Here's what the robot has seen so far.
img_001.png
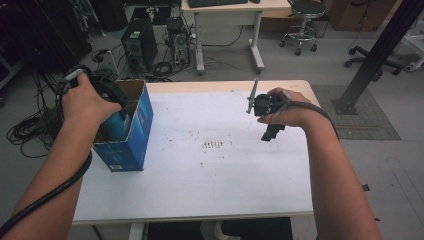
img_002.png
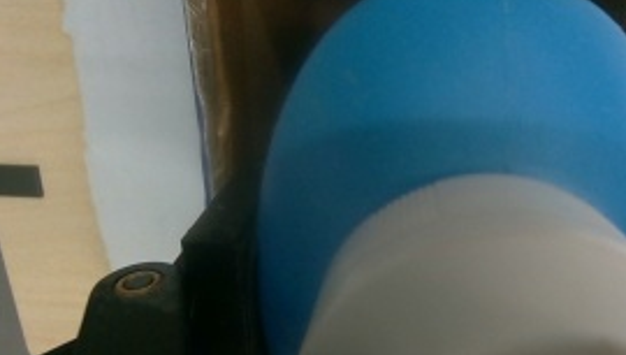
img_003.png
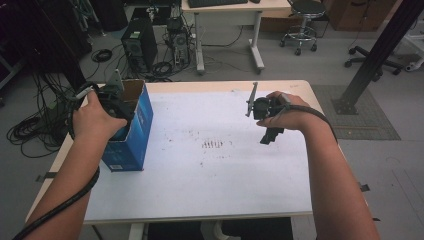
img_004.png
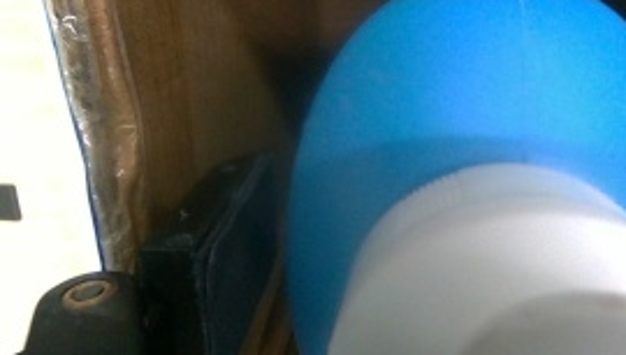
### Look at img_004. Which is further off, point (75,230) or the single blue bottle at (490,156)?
point (75,230)

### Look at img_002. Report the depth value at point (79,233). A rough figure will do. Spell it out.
thirty-five centimetres

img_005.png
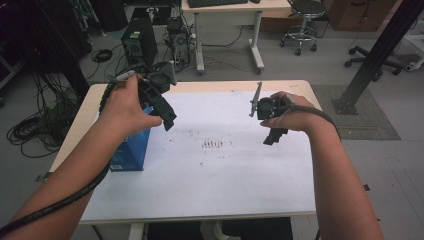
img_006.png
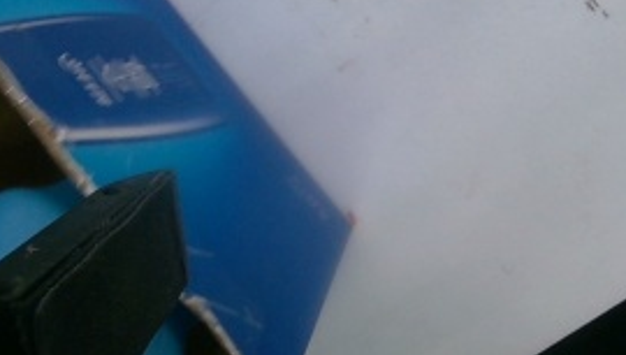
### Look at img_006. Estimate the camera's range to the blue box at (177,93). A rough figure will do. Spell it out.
twenty-three centimetres

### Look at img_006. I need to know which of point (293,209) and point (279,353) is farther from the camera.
point (293,209)

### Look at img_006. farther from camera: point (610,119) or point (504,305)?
point (504,305)

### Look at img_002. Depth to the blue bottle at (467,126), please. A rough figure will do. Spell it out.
eight centimetres

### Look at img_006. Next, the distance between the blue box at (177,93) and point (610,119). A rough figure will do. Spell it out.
twenty-three centimetres

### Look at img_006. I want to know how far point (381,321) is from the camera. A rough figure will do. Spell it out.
thirty-three centimetres

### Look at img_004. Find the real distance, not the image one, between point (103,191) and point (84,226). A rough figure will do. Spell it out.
twenty-six centimetres

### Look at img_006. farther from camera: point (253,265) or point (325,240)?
point (325,240)

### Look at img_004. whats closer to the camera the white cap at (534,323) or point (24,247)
the white cap at (534,323)

